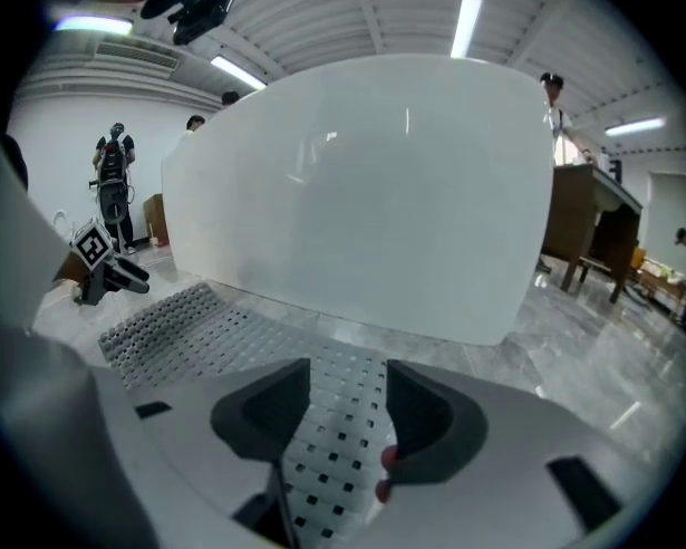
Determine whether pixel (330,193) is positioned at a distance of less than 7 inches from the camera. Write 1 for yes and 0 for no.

0

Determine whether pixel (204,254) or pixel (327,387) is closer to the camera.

pixel (327,387)

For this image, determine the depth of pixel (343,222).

approx. 12.3 inches

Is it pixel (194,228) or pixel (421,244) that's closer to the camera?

pixel (421,244)

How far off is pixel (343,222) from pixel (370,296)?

approx. 6.2 inches

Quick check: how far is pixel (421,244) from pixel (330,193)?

approx. 7.5 inches

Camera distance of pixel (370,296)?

approx. 13.4 inches

